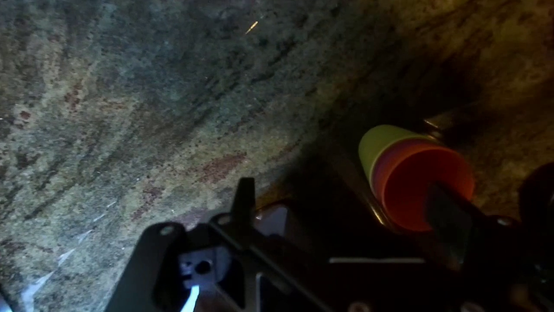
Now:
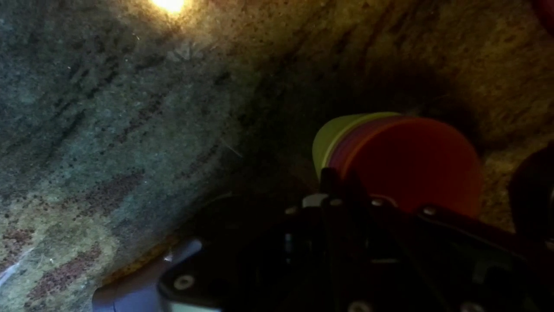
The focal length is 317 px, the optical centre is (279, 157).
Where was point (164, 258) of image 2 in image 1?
[256, 216]
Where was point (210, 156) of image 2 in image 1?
[294, 147]
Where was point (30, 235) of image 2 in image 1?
[161, 191]
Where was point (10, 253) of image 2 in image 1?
[146, 203]
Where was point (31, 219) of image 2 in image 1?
[164, 180]
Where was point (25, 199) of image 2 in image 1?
[162, 166]
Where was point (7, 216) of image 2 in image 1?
[148, 176]
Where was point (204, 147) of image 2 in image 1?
[290, 140]
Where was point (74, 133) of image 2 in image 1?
[202, 123]
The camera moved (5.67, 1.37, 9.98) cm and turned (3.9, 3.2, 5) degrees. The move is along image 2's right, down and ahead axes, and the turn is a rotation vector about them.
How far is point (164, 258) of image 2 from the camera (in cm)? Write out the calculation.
Match in image 1: (256, 216)
Lens distortion: small
Corrected for the turn = (256, 216) rotated by (-3.9, -3.2, -5) degrees = (244, 242)
Parallax in x = 244 - 164 = 80 px
Pixels from centre = 244 - 279 = -35 px
Depth = (focal length * move right - pixels from centre * move ahead) / parallax = (317 * 5.67 - (-35) * 9.98) / 80 = (1797.39 - (-349.3)) / 80 = 2146.69 / 80 = 26.8 cm
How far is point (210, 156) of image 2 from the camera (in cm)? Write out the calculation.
Match in image 1: (294, 147)
Lens distortion: small
Corrected for the turn = (294, 147) rotated by (-3.9, -3.2, -5) degrees = (276, 168)
Parallax in x = 276 - 210 = 66 px
Pixels from centre = 276 - 279 = -3 px
Depth = (focal length * move right - pixels from centre * move ahead) / parallax = (317 * 5.67 - (-3) * 9.98) / 66 = (1797.39 - (-29.94)) / 66 = 1827.33 / 66 = 27.7 cm
